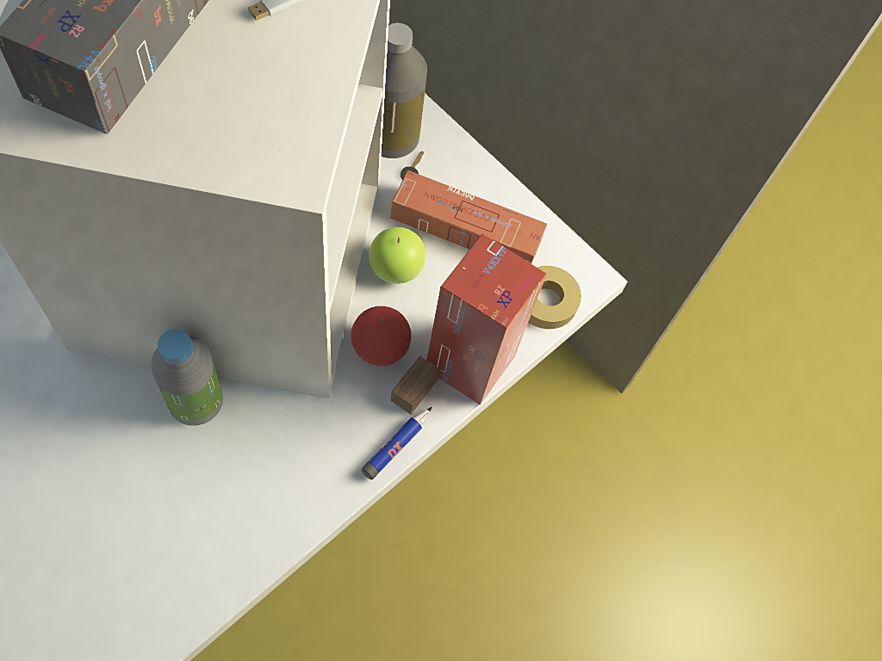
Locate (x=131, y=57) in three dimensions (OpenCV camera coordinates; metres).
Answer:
(-0.224, -0.198, 0.709)

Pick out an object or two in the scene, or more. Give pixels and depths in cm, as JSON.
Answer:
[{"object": "USB stick", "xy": [270, 7], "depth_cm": 78.0}]

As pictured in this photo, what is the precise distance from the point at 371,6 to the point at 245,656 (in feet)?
3.98

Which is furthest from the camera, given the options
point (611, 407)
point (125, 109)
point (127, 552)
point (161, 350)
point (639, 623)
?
point (611, 407)

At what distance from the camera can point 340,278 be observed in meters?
1.09

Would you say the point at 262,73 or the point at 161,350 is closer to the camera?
the point at 262,73

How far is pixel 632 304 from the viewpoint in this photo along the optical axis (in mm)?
1694

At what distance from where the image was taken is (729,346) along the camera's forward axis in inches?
78.53

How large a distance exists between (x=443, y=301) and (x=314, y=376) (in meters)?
0.17

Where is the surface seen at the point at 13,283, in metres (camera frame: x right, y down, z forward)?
(-0.463, -0.051, 1.062)

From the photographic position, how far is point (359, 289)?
1.10 m

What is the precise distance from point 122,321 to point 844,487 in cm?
146.7

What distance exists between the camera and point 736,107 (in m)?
1.23

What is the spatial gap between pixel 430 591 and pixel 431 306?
0.80 m

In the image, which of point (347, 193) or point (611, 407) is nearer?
point (347, 193)

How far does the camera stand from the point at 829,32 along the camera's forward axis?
105.5 centimetres

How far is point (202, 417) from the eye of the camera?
1.00 metres

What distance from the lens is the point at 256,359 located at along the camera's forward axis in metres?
0.97
